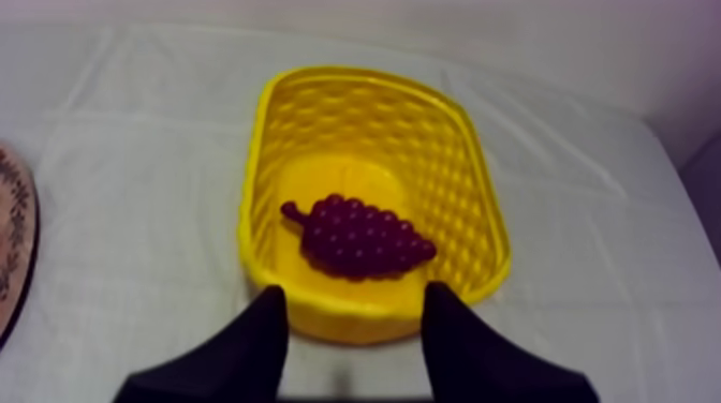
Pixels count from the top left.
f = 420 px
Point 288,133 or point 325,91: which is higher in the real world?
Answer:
point 325,91
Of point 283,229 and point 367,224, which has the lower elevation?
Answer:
point 283,229
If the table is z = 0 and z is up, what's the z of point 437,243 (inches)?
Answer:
roughly 1.1in
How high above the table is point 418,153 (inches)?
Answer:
roughly 1.4in
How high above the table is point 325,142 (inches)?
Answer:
roughly 0.8in
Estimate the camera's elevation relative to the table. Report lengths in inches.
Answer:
roughly 12.4in
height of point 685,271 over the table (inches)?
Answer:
roughly 0.0in
